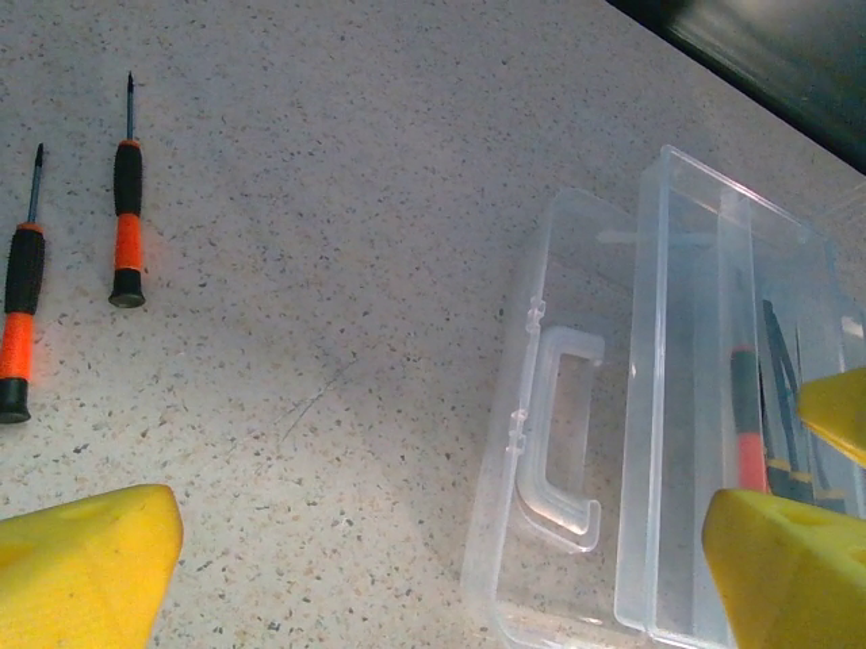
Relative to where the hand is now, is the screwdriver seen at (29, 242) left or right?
left
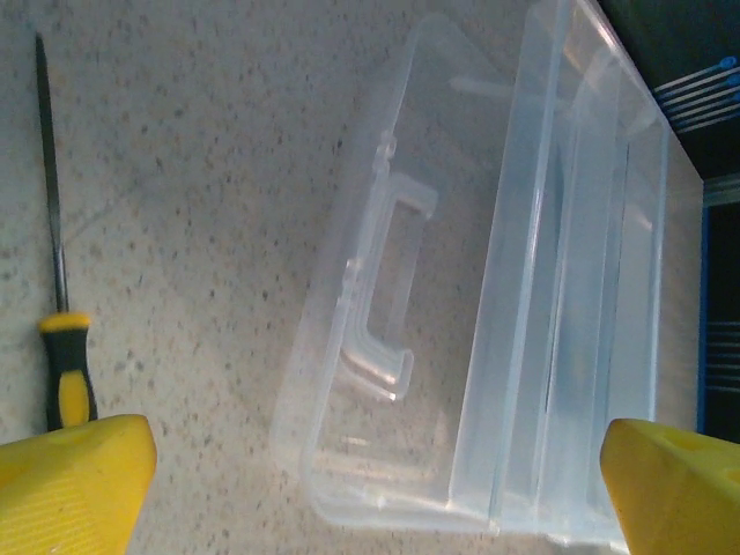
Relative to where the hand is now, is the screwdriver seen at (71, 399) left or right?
left
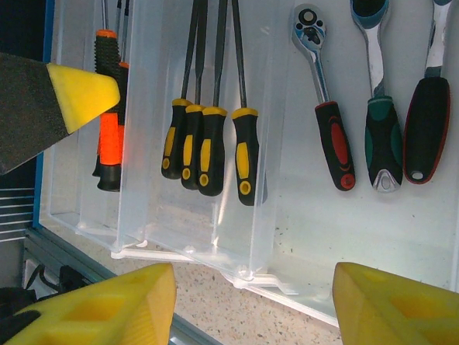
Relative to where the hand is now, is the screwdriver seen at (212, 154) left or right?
left
